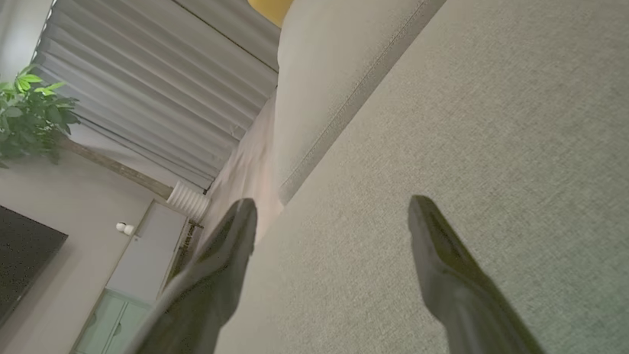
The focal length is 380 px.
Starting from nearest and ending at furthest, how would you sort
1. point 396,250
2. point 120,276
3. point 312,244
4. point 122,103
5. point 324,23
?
point 396,250 < point 312,244 < point 324,23 < point 120,276 < point 122,103

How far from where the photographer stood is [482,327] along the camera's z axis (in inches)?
2.58

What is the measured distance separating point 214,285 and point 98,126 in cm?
465.6

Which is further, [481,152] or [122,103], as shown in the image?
[122,103]

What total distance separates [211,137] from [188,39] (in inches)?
41.44

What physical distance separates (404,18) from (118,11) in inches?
150.27

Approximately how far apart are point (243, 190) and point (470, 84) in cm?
259.2

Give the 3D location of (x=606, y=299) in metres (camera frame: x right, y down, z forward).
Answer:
(0.111, 0.047, 0.136)

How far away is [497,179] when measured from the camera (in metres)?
0.20

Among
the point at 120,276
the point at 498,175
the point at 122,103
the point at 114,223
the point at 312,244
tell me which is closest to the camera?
the point at 498,175

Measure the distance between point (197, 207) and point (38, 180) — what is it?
4.240 feet

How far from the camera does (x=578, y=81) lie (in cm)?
18.8

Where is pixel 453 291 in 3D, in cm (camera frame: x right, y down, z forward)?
(2.8, 2.3, 7.6)

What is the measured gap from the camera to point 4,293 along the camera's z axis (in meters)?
2.28

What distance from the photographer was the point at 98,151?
144.63 inches

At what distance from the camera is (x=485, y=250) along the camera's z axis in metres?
0.19

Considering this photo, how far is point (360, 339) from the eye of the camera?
0.23 meters

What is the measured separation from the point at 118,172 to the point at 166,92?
0.96 m

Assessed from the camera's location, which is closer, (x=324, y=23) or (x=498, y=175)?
(x=498, y=175)

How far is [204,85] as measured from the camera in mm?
3964

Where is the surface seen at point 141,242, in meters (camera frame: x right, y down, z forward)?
(-1.294, 0.490, 2.853)

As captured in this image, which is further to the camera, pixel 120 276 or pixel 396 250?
pixel 120 276

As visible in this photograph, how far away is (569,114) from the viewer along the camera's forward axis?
0.18 metres
